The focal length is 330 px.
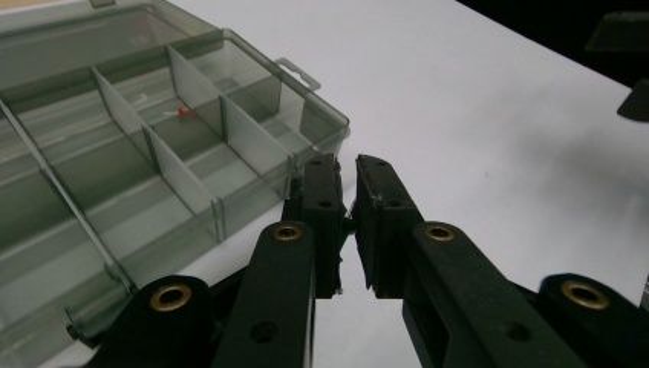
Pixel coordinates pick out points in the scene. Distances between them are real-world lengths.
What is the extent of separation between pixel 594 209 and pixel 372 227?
270 mm

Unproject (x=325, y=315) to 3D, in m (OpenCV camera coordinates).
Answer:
(0.001, 0.068, 0.172)

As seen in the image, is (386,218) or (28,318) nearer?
(386,218)

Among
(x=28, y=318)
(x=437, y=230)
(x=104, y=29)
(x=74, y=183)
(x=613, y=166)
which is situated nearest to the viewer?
(x=437, y=230)

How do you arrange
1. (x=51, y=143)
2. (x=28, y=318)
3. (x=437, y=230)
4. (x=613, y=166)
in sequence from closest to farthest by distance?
(x=437, y=230)
(x=28, y=318)
(x=51, y=143)
(x=613, y=166)

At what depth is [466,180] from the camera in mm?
253

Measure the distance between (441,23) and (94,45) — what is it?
0.378m

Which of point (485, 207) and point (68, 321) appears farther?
point (485, 207)

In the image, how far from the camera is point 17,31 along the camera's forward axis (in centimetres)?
25.5

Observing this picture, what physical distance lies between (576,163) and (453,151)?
12.1 cm

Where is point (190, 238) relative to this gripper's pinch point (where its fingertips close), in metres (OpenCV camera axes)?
(-0.073, 0.019, 0.043)

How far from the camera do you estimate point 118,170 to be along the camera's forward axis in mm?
180

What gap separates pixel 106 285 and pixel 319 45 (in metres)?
0.283

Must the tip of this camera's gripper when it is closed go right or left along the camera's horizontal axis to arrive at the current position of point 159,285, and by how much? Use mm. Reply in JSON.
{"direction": "left", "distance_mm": 42}

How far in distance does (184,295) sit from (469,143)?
0.272 meters

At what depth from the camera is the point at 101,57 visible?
25.3 cm

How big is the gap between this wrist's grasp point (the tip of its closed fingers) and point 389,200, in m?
0.030

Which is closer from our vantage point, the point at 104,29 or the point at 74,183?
the point at 74,183

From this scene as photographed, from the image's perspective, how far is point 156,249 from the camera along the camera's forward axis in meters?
0.140

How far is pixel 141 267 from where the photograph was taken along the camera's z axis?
140 mm

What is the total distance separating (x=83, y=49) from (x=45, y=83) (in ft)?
0.297

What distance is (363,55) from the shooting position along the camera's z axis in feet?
1.102

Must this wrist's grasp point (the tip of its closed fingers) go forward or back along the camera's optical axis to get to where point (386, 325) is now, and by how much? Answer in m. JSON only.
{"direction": "forward", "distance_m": 0.062}

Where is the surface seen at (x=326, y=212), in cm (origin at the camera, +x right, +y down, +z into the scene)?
(0.1, 0.7, 8.2)

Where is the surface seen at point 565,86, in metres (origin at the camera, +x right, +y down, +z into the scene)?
(0.277, -0.110, 0.375)

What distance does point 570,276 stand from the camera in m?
0.064

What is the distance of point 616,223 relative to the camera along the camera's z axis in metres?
0.256
